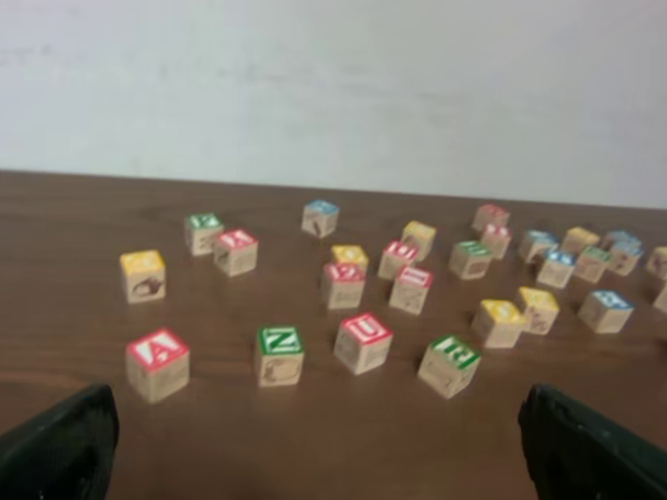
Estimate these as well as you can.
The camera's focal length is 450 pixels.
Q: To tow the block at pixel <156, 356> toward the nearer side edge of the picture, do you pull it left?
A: yes
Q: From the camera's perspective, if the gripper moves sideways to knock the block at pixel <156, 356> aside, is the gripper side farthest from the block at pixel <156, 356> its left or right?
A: right
